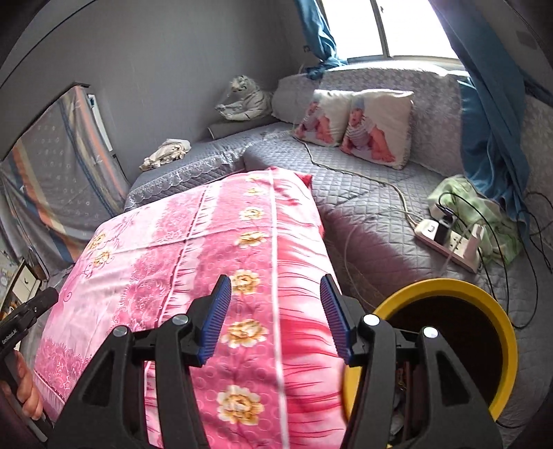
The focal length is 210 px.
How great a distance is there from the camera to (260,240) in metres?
0.36

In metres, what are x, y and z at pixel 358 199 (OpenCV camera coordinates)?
(0.263, -0.080, 0.643)

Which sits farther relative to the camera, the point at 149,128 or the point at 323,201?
the point at 149,128

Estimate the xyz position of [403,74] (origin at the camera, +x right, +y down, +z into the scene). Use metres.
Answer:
(0.661, -0.785, 0.747)

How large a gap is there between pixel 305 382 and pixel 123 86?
106.26 inches

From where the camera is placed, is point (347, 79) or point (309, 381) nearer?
point (309, 381)

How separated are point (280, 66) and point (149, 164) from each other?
1.85m

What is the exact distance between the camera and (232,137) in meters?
1.87

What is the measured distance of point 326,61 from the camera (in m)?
1.32

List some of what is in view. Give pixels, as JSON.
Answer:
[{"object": "cables", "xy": [496, 240]}, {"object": "yellow-rimmed bin", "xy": [484, 297]}]

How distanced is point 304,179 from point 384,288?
41.8 cm

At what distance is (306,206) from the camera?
1.594 feet

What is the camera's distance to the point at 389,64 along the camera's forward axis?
2.768ft

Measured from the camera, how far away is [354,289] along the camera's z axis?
56.8 cm

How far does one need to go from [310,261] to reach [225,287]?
251 mm

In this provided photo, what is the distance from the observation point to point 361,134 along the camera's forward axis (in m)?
0.90

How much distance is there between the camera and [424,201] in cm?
56.7
